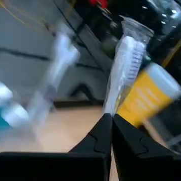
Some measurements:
Relative to the camera, the spot at (84, 59) sits at a depth of 2.84 metres.
In this image, the spot at (45, 25) is behind the spot at (34, 128) by roughly 2.40 metres.
Measured from the camera, the closer of the spot at (15, 86) and the spot at (40, 52) is the spot at (15, 86).
Of the spot at (99, 94) and the spot at (90, 120), the camera is closer to the spot at (90, 120).
